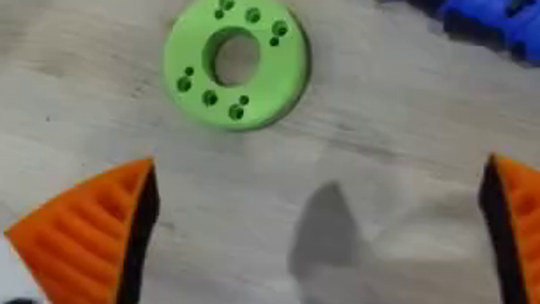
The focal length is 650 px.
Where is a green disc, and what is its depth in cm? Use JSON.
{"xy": [232, 13], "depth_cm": 39.9}
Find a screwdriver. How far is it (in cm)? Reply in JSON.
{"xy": [521, 9], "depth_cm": 35.2}
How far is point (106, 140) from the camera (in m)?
0.428
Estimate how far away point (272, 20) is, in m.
0.394
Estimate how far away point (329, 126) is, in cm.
40.3
